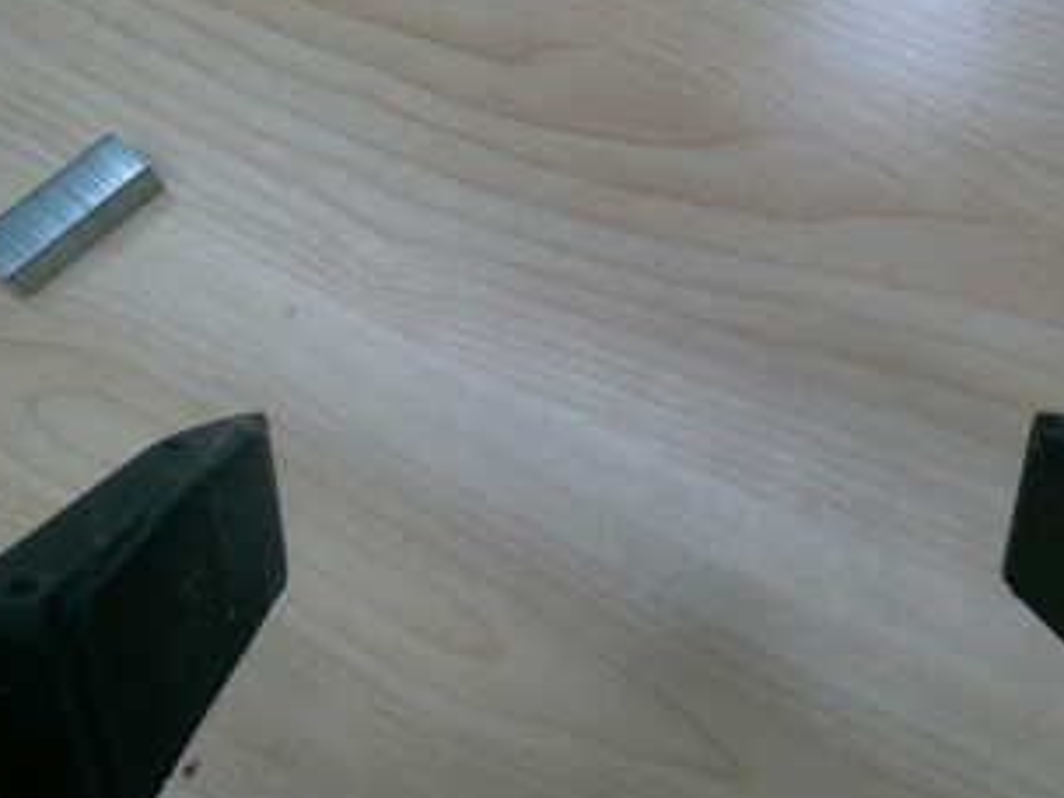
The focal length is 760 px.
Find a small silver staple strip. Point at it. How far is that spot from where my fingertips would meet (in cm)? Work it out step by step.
Where the fingertips would meet: pixel (643, 446), depth: about 11.2 cm
Small silver staple strip: pixel (68, 211), depth: about 15.4 cm
Forward = object depth - fingertip depth = 15.4 - 11.2 = 4.2 cm
Right of the fingertips: about -11.4 cm
Down from the fingertips: about -4.5 cm
Distance = sqrt(forward^2 + right^2 + down^2) = sqrt(4.2^2 + (-11.4)^2 + (-4.5)^2) = 13.0 cm
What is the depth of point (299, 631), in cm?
13.9
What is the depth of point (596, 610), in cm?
14.4
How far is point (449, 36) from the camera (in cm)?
18.3
